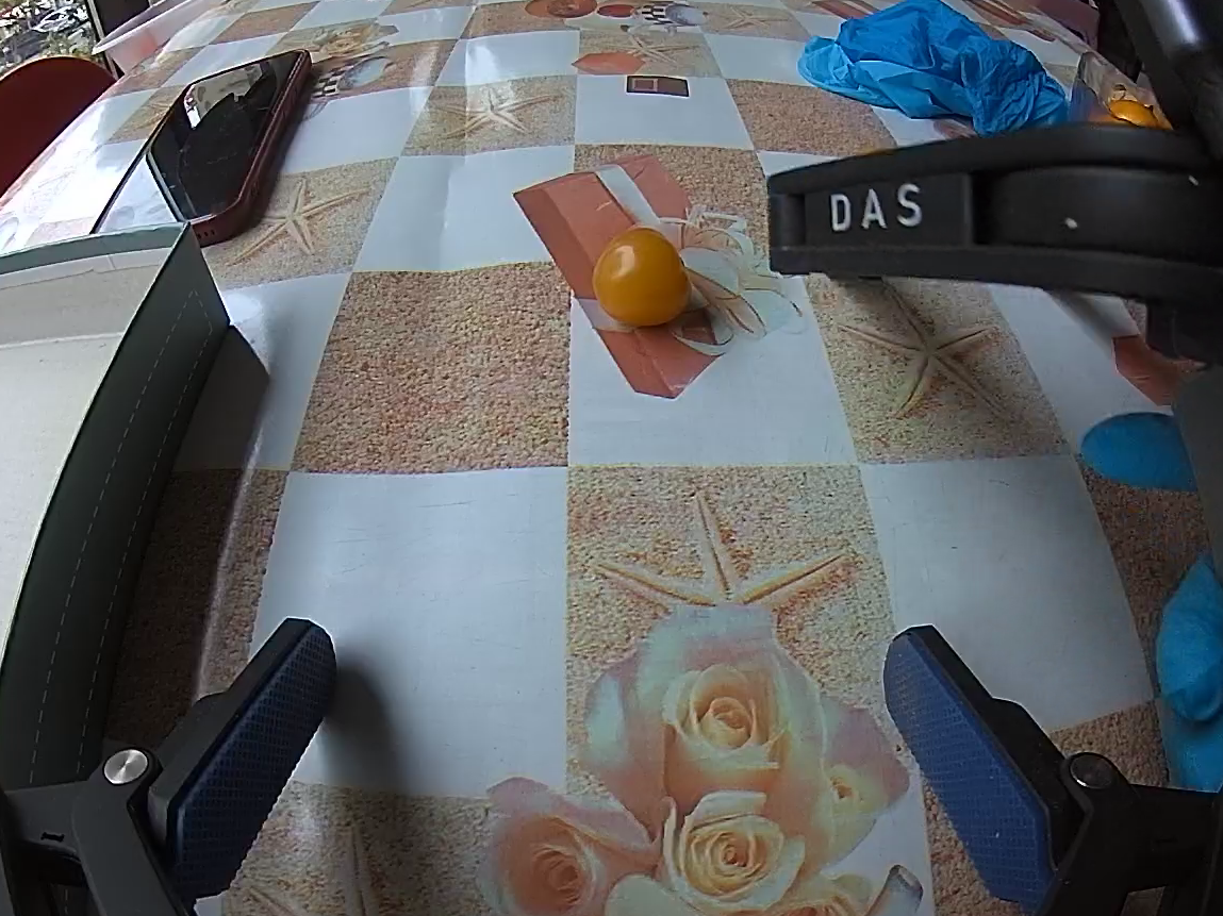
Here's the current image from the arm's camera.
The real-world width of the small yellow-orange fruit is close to 0.022 metres.
